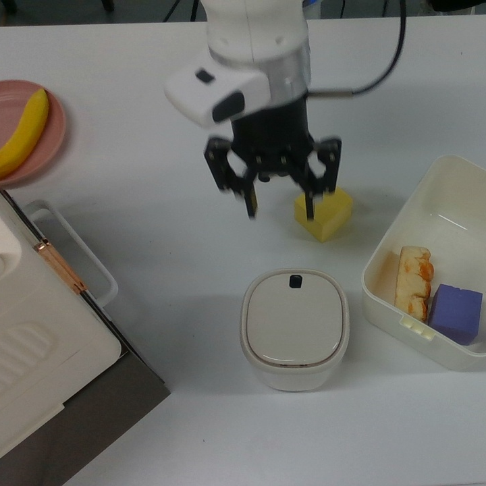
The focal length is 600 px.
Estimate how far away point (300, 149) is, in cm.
60.4
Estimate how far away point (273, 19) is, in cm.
47.6
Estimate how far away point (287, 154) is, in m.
0.608
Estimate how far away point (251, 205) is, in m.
0.675
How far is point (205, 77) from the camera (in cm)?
50.8
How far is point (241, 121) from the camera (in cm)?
55.7
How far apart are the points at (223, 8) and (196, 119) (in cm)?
9.1
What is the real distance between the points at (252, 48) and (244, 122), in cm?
8.5
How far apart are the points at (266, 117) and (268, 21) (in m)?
0.093
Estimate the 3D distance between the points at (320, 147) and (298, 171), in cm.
3.4
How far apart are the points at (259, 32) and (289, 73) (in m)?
0.048
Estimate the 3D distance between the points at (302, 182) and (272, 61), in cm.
16.0
